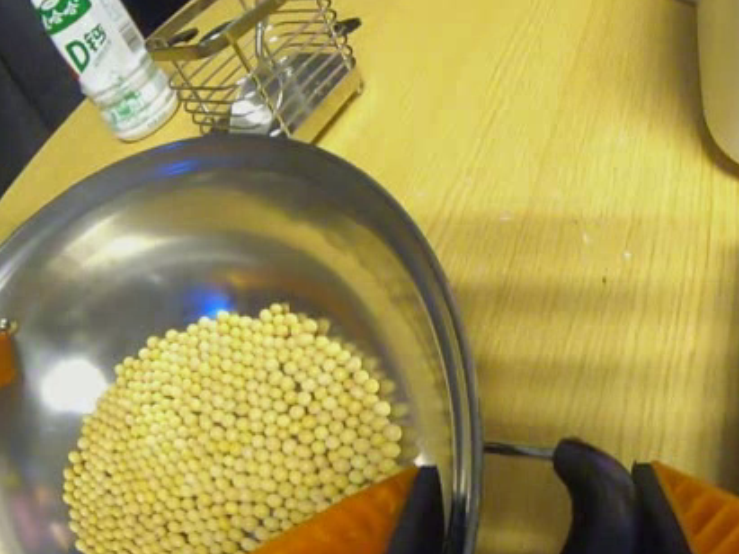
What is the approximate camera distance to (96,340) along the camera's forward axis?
261mm

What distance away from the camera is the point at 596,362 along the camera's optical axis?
21.4 cm

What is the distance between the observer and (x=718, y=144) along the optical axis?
23.2 cm

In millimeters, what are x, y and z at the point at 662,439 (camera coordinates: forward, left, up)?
(185, -102, -70)

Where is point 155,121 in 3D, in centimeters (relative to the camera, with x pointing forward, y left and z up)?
(42.3, 17.4, 12.9)

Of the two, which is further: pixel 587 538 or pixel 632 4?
pixel 632 4

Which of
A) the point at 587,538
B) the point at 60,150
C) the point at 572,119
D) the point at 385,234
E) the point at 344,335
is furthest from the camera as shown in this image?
the point at 60,150

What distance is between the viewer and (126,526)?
21.4cm

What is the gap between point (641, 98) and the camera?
0.290 m

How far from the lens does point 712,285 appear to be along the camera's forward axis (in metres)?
0.211

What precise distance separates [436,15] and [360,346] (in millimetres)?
338

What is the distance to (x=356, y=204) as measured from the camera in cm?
18.3

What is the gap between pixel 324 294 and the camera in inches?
8.88

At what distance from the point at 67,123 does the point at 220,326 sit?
42.0 centimetres

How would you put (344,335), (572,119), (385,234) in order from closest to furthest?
(385,234), (344,335), (572,119)

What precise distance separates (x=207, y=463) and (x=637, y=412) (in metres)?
0.169

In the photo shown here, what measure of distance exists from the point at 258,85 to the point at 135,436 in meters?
0.206

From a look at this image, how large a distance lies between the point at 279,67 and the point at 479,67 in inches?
5.26

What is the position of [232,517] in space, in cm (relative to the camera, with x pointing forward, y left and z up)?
(20.3, 5.8, -10.3)

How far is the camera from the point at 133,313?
262 millimetres

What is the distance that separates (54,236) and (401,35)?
30.9 cm

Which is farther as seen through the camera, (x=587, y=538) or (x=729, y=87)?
(x=729, y=87)
